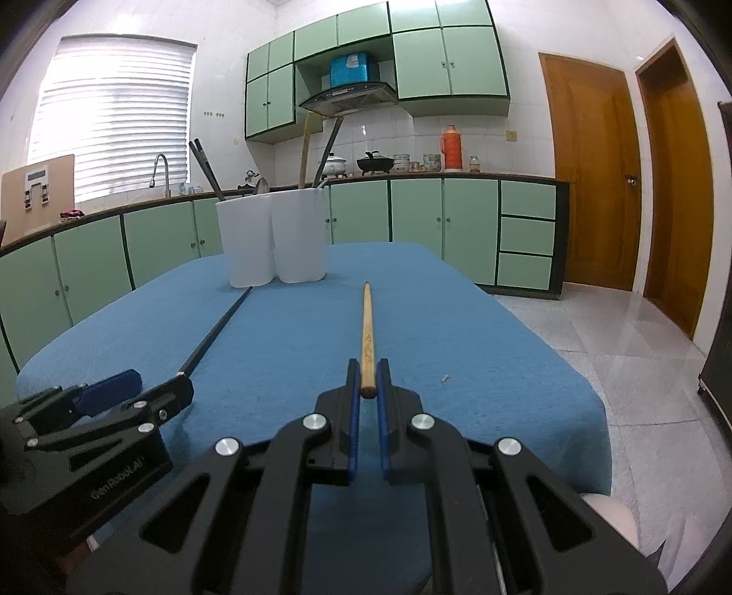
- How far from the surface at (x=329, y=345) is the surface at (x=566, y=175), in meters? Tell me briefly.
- roughly 2.38 m
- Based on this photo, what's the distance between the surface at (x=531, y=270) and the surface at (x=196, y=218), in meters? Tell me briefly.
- Looks like 2.13 m.
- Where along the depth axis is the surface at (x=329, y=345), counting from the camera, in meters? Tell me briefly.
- Looks like 0.21 m.
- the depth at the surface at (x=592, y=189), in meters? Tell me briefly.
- Its depth is about 1.59 m.
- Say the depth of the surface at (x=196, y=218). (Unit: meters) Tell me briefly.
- Close to 1.43 m.
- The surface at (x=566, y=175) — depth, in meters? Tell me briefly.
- The surface at (x=566, y=175) sits about 1.65 m away.
